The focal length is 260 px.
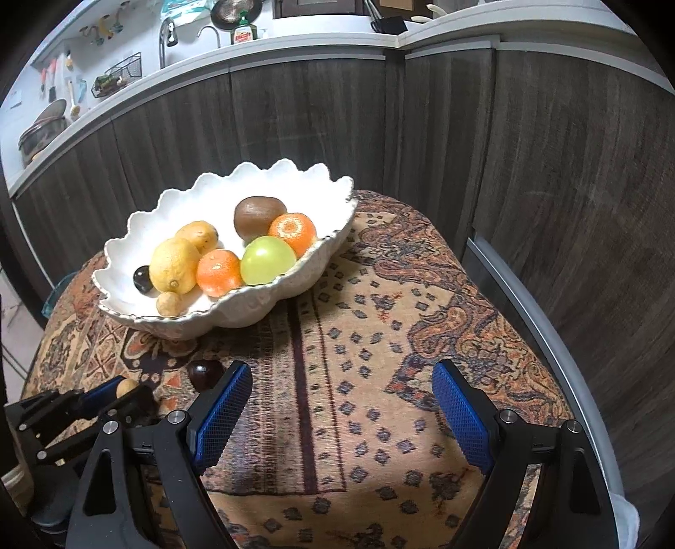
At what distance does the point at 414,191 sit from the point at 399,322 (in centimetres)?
52.1

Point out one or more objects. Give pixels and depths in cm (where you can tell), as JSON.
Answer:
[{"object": "dish rack", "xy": [118, 75]}, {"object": "patterned cloth", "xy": [380, 337], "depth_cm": 19.3}, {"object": "soap bottle", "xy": [243, 31]}]

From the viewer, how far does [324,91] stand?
521 millimetres

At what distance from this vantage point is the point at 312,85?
505mm

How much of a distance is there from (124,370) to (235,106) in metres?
0.648

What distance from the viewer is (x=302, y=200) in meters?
0.308

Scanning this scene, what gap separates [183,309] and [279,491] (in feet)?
0.570

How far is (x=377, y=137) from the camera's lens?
627 millimetres

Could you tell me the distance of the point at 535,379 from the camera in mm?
152

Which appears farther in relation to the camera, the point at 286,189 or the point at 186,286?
the point at 286,189

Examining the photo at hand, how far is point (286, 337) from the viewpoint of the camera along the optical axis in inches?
7.78

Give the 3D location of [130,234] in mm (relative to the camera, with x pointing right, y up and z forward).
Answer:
(-259, 70, 237)

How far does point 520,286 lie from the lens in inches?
12.19

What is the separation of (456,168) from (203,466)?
0.505 meters

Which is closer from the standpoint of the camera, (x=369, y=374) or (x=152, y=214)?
(x=369, y=374)

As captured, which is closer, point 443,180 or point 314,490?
point 314,490

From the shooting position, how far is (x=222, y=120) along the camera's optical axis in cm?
52.4

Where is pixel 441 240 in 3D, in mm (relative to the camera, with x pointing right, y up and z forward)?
(116, 59, 287)
